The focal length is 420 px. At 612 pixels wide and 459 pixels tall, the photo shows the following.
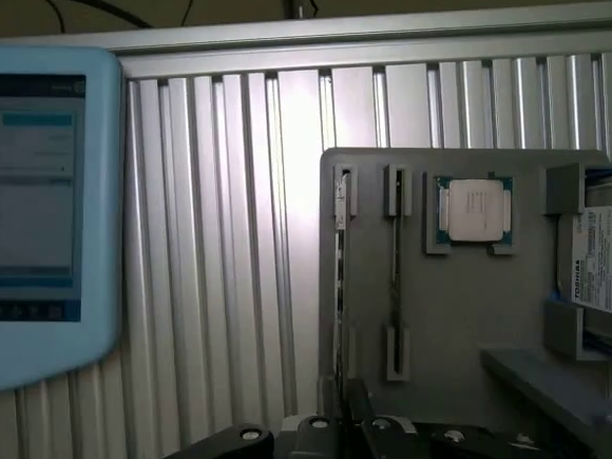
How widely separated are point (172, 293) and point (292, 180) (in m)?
0.123

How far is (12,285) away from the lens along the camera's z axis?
0.273 metres

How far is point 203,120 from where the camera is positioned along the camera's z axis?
0.309 m

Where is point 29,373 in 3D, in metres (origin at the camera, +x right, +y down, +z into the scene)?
(-0.180, 0.094, 0.267)

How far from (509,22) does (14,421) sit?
0.472 m

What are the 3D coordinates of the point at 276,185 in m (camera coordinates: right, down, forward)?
(-0.021, -0.033, 0.309)

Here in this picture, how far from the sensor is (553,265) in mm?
295

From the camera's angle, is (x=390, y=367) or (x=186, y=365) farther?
(x=186, y=365)

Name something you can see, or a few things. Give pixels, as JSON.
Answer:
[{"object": "ram", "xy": [340, 273]}]

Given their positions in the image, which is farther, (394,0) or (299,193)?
(394,0)

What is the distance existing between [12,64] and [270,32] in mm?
177

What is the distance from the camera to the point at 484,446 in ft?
0.309

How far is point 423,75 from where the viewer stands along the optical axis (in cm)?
30.6

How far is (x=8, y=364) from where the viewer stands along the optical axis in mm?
267

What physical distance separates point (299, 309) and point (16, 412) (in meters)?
0.226

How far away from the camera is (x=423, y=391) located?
295 millimetres

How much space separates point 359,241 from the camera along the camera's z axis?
297 millimetres

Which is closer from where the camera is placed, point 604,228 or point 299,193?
point 604,228
